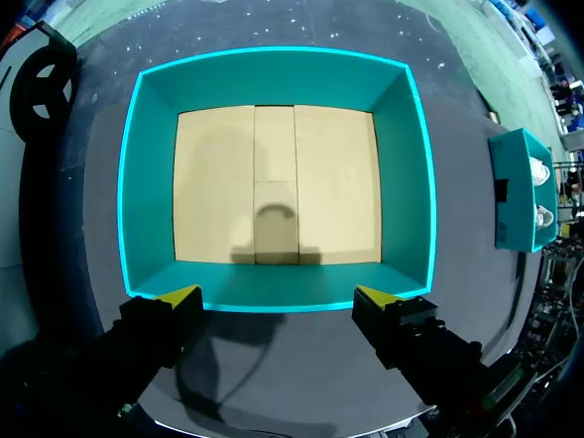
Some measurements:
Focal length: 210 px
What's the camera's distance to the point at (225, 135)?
31.7cm
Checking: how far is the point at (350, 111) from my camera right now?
32.7cm
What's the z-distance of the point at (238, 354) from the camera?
33.6cm
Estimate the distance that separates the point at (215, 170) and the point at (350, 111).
25.4cm
